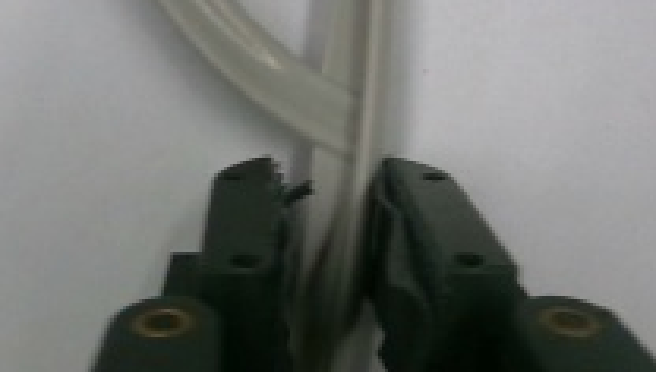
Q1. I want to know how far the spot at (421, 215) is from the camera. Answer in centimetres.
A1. 8.8 cm.

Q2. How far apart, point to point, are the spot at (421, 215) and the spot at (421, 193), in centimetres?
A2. 0.5 cm.

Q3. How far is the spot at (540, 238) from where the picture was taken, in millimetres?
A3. 111 mm.

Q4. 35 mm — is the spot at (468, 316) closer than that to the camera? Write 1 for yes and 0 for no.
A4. 0

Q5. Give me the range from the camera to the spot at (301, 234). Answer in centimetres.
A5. 9.9 cm.

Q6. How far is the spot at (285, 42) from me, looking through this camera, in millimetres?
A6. 103 mm.

